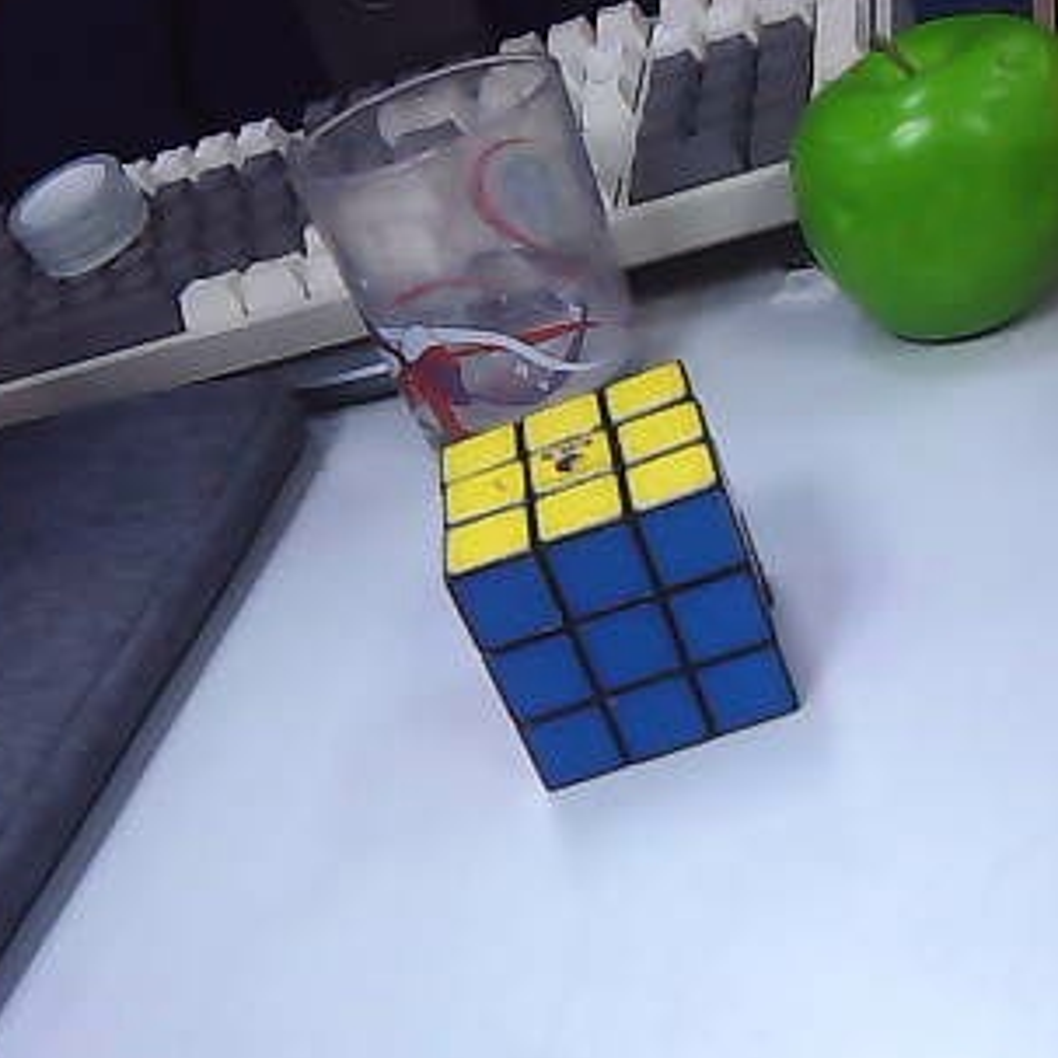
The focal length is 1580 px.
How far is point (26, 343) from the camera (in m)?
0.562
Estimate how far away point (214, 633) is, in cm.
43.7
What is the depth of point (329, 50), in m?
0.601
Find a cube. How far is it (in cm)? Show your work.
Location: (598, 567)
Edge pixels: (542, 411), (668, 752)
Size in pixels = sqrt((668 - 542)**2 + (752 - 411)**2) = 364 px
Real size ~ 7.7 cm
Distance = focal length * real size / size in pixels = 1580 * 7.7 / 364 = 33.4 cm
